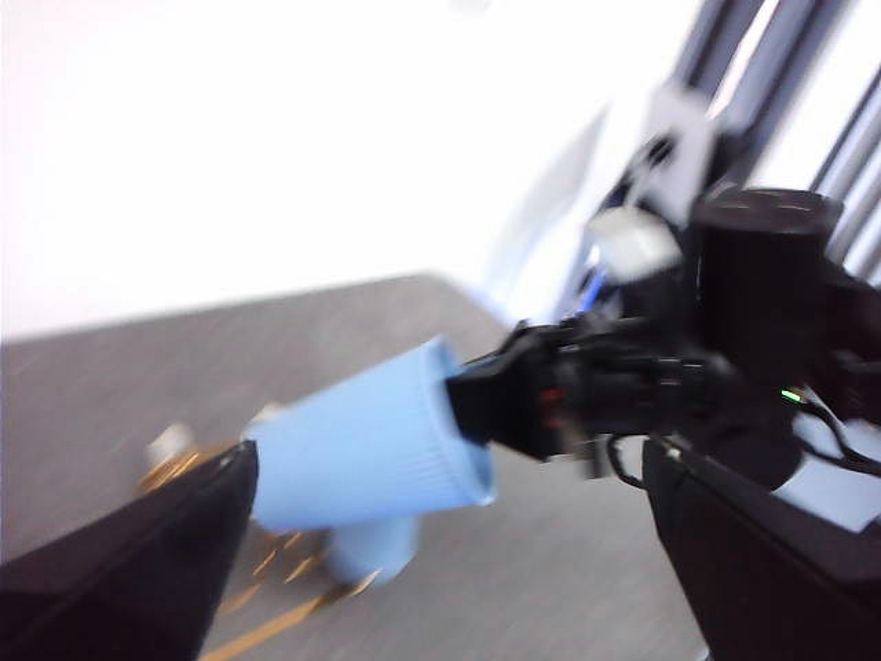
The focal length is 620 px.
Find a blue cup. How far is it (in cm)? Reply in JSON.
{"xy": [372, 448], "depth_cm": 34.2}
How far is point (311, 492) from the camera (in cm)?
36.7
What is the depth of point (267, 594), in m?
0.577
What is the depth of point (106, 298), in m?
0.834
